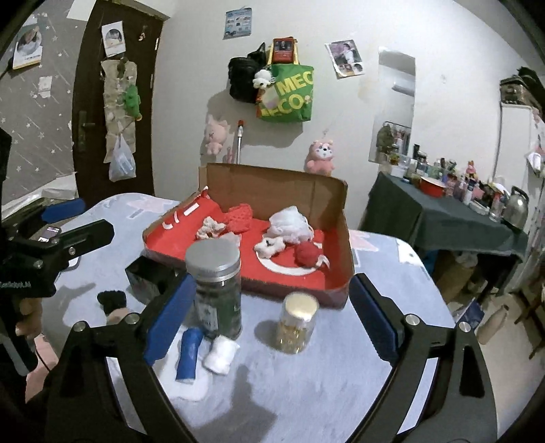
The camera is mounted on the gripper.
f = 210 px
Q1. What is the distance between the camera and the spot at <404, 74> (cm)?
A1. 97.4 cm.

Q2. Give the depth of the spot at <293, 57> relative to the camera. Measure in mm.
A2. Somewhere near 1017 mm.

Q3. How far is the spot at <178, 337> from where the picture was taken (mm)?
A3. Estimated at 223 mm.

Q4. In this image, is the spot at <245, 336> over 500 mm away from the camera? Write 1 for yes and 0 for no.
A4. 0

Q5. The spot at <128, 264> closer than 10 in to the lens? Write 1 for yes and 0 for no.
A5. 0

